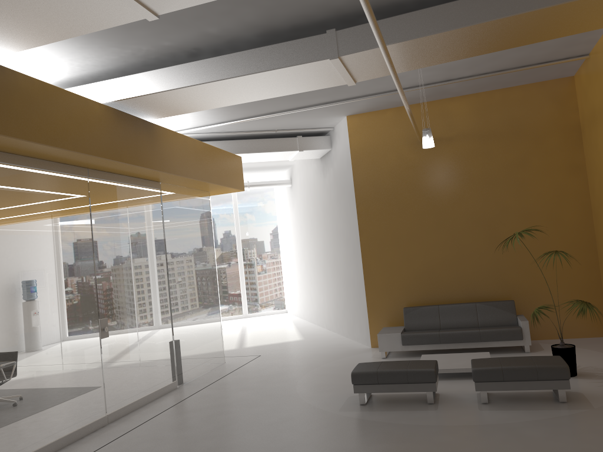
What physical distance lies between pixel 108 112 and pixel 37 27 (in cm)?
196

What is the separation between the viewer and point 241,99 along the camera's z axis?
22.9 ft

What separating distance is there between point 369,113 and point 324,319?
5512mm

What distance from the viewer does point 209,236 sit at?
32.4 feet

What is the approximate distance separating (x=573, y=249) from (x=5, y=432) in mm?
8658

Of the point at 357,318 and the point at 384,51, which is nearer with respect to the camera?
the point at 384,51

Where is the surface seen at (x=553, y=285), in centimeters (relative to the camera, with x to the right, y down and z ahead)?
(437, 104, 905)

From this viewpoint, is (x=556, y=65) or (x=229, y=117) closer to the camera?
(x=556, y=65)

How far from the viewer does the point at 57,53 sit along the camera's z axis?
6074 millimetres

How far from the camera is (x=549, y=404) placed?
5.66 metres

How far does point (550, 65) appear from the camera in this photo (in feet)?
26.7

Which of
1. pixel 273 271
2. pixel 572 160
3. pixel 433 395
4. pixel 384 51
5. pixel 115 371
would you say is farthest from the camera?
pixel 273 271

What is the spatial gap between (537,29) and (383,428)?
458 cm

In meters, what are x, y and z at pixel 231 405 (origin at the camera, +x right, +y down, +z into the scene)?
(-0.92, 2.37, 6.92)

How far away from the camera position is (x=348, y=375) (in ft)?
25.9

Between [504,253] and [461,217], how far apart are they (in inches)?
38.9

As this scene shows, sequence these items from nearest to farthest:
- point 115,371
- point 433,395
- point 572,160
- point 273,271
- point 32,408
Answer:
point 32,408 → point 433,395 → point 115,371 → point 572,160 → point 273,271

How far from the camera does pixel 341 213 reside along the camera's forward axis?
36.2 feet

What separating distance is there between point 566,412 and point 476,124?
5.61 meters

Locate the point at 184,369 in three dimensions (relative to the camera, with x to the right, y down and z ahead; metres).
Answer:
(-1.90, 2.34, 8.49)

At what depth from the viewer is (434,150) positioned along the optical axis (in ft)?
31.8

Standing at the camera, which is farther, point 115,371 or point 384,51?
point 115,371

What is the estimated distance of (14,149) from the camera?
5.47 metres
